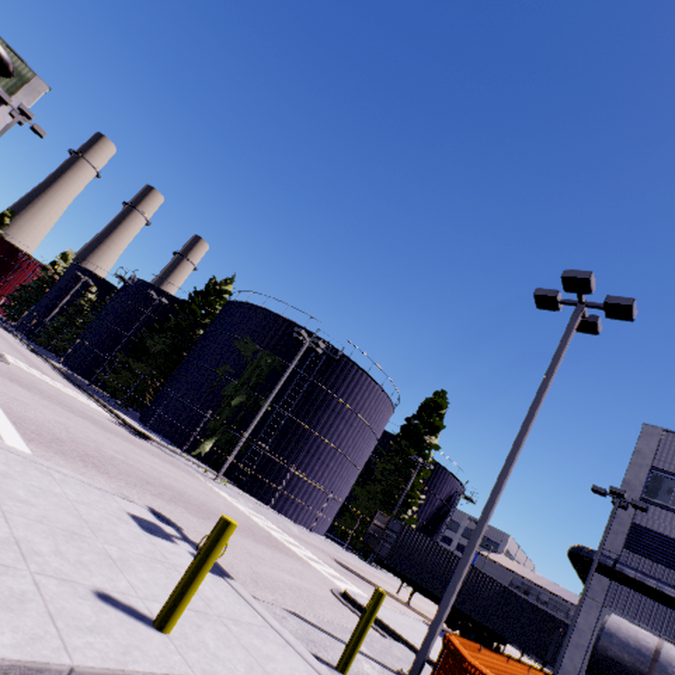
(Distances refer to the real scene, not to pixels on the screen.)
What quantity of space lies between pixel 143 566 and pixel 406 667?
7.33 meters

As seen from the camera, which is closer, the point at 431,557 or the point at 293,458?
the point at 431,557

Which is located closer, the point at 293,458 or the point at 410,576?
the point at 410,576

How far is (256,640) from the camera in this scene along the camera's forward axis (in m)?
5.59

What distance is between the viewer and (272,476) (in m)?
31.1

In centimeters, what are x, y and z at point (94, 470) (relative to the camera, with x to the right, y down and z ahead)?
(-576, 318, 1052)

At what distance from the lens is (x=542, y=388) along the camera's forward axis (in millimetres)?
11159

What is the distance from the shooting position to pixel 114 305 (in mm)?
49510

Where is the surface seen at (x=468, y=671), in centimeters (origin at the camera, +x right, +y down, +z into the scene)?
(194, 497, 650)

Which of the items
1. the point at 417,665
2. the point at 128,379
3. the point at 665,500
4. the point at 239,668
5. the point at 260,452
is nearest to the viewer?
the point at 239,668

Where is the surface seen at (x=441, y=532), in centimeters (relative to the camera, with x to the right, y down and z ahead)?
(1141, 2157, 4870)

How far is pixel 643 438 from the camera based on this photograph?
24.9 m

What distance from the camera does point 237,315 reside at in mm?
36318

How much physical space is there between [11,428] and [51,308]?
62.6 metres

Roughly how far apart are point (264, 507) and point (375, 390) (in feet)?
41.3

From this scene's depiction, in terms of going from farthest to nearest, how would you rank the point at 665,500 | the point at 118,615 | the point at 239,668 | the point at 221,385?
the point at 221,385 > the point at 665,500 > the point at 239,668 > the point at 118,615

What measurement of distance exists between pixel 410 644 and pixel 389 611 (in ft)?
12.9

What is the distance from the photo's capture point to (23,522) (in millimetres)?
4823

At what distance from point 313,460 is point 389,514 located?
36.4 ft

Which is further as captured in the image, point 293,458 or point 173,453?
point 293,458

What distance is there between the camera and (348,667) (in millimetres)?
6884

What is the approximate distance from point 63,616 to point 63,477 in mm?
4419

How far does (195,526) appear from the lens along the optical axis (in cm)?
1131
